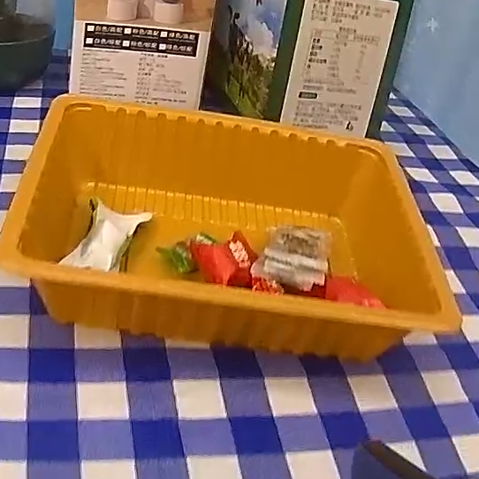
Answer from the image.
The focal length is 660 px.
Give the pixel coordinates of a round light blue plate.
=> Round light blue plate not found
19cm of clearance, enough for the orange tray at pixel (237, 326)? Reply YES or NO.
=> NO
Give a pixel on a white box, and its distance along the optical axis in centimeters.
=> (146, 8), 58.4cm
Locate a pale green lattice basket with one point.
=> Not in the image
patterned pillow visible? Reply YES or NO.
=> NO
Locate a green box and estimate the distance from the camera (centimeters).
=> (308, 25), 53.1cm
